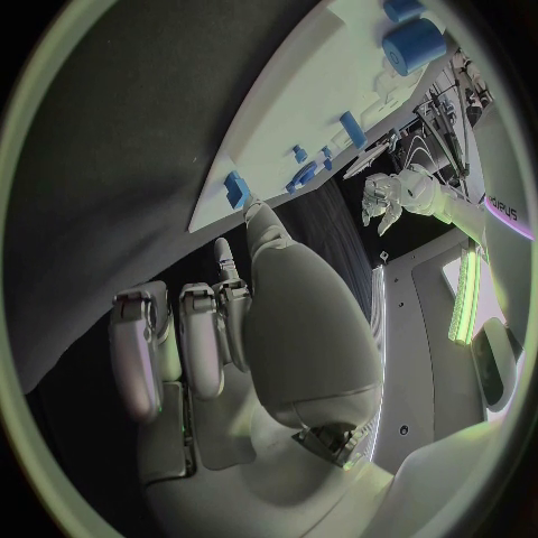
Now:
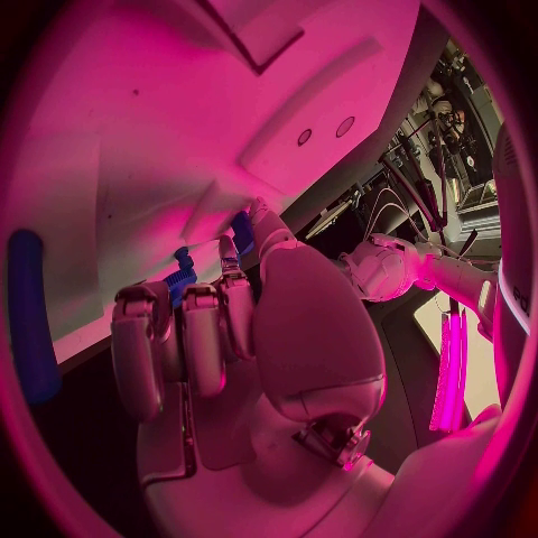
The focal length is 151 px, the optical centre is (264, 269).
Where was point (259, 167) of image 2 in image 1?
[363, 121]
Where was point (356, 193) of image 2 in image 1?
[393, 136]
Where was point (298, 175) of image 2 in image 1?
[369, 124]
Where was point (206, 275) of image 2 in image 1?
hidden
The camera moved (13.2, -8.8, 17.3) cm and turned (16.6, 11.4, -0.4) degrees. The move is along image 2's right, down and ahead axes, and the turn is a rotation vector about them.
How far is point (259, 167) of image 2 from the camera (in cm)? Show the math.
Same point in image 1: (363, 121)
Lens distortion: too large to triangulate
Depth by eye ≈ 9.1 cm
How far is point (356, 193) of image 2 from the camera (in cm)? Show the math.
Same point in image 1: (393, 136)
Lens distortion: too large to triangulate
Depth by eye ≈ 106.7 cm
